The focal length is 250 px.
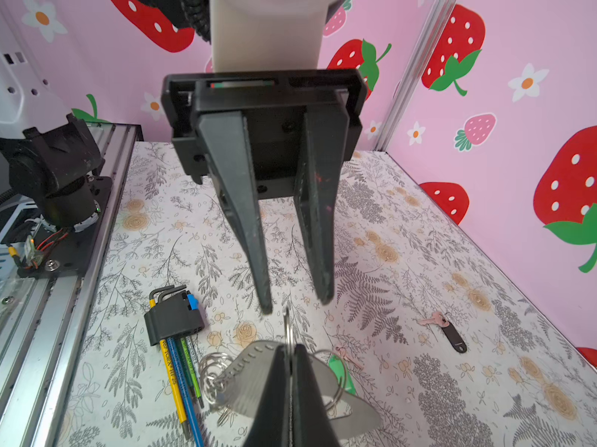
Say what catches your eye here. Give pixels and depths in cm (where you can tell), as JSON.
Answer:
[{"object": "green-tagged key", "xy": [339, 373], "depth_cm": 31.9}, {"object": "keyring", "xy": [213, 379]}, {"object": "black-tagged key", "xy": [453, 340], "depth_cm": 39.1}]

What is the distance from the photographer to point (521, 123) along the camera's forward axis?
517mm

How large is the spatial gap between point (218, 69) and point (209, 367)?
29.3cm

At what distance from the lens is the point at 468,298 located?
1.509 feet

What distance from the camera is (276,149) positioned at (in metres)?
0.140

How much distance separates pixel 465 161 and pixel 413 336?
0.454m

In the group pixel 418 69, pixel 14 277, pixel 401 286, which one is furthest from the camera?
pixel 418 69

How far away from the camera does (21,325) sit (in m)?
0.278

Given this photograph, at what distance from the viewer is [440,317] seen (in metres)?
0.415

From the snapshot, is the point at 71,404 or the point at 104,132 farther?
the point at 104,132

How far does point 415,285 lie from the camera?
0.453m

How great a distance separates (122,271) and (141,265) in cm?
2.4

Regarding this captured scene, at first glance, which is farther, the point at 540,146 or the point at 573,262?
the point at 540,146

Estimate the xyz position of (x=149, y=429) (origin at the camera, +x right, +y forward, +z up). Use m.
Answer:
(-0.146, 0.246, -0.190)

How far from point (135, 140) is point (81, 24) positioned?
21.9 centimetres

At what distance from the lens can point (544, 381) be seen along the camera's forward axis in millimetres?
381

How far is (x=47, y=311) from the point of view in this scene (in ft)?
0.967

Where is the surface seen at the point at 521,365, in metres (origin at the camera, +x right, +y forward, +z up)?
(0.335, 0.391, -0.200)
